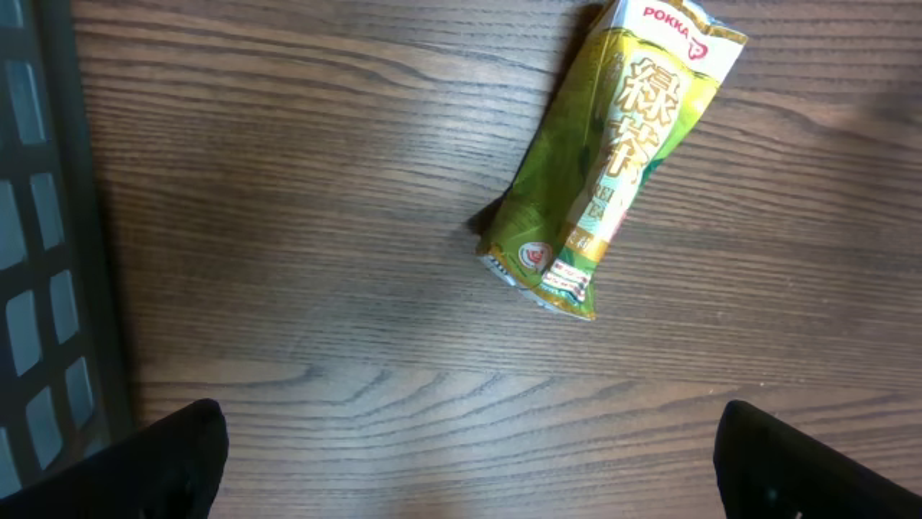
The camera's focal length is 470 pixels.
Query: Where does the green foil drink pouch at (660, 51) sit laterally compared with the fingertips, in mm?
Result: Should be 74 mm right.
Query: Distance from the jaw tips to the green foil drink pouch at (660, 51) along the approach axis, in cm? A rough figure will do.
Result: Around 12 cm forward.
